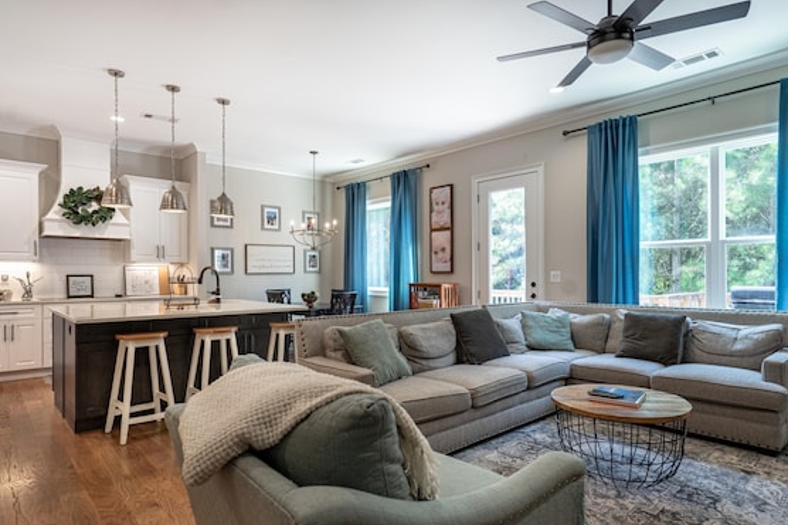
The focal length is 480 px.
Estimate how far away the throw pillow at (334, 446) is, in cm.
99.7
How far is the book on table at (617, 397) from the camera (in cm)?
274.9
